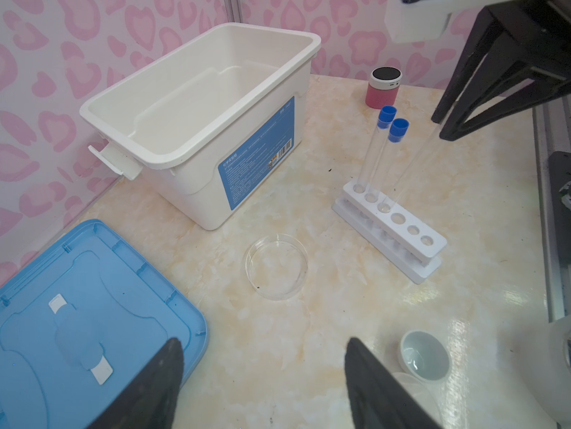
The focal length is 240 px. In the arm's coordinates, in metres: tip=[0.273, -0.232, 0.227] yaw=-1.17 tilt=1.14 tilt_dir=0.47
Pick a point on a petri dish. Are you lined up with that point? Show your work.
Petri dish: at (276, 265)
Going straight down, the gripper lands at: (288, 394)
Error right in the image ≈ -0.007 m
Error up in the image ≈ 0.147 m
Image right, in the arm's axes = (cos(yaw), sin(yaw)) = (cos(-1.17), sin(-1.17)) = (0.390, -0.921)
Image up, in the arm's axes = (-sin(yaw), cos(yaw)) = (0.921, 0.390)
Move = error right * image right + error up * image up = -0.007 * (0.390, -0.921) + 0.147 * (0.921, 0.390) = (0.133, 0.064) m
New position = tip + move = (0.273, -0.232) + (0.133, 0.064) = (0.406, -0.168) m
Length of the move = sqrt(0.133^2 + 0.064^2) = 0.148 m
Lined up (within 0.02 m)? 0.148 >= 0.02, so no
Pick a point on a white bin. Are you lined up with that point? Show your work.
White bin: at (194, 186)
Going straight down, the gripper lands at: (288, 394)
Error right in the image ≈ -0.100 m
Error up in the image ≈ 0.201 m
Image right, in the arm's axes = (cos(yaw), sin(yaw)) = (cos(-1.17), sin(-1.17)) = (0.390, -0.921)
Image up, in the arm's axes = (-sin(yaw), cos(yaw)) = (0.921, 0.390)
Move = error right * image right + error up * image up = -0.100 * (0.390, -0.921) + 0.201 * (0.921, 0.390) = (0.146, 0.170) m
New position = tip + move = (0.273, -0.232) + (0.146, 0.170) = (0.419, -0.062) m
Length of the move = sqrt(0.146^2 + 0.170^2) = 0.224 m
Lined up (within 0.02 m)? 0.224 >= 0.02, so no
